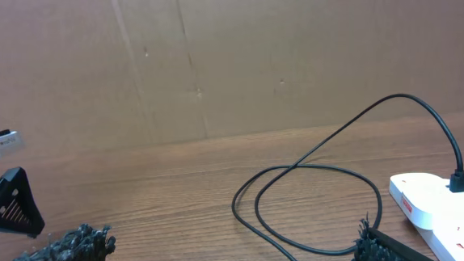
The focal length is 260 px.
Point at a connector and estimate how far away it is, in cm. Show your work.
Position in the image: (459, 176)
Edges: (459, 170), (459, 191)
Span in pixels = 191 - 170 = 21 px
True span ~ 2.2 cm
Distance = focal length * true span / span in pixels = 260 * 2.2 / 21 = 27.2 cm
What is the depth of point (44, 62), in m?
0.61
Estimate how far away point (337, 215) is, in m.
0.35
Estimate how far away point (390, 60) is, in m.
0.53
